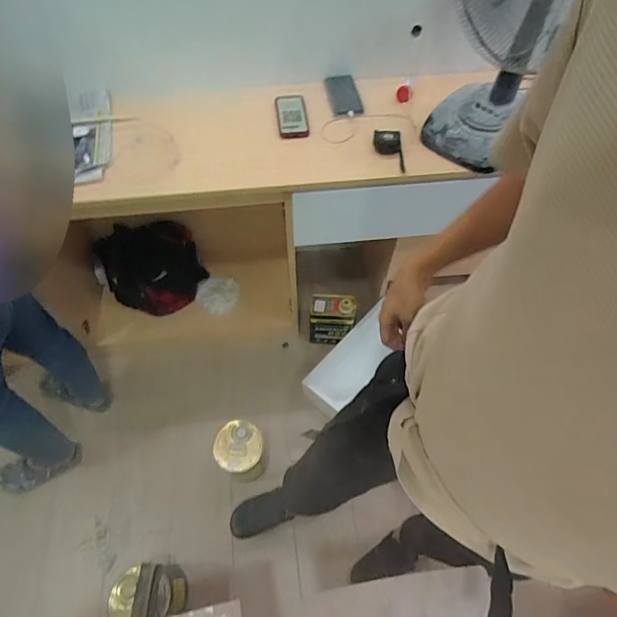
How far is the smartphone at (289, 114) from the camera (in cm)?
109.6
